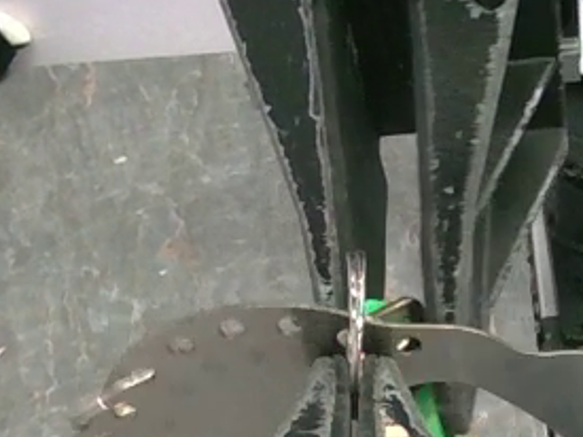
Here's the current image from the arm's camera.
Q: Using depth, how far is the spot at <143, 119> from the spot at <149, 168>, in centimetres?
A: It comes to 6.9 centimetres.
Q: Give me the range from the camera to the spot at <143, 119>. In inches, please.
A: I'd say 32.4 inches.
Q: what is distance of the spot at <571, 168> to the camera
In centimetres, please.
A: The depth is 55.8 centimetres.
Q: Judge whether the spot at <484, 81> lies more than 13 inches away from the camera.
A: No.
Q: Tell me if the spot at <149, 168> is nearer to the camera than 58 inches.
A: Yes.
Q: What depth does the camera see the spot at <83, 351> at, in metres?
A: About 0.641 metres.
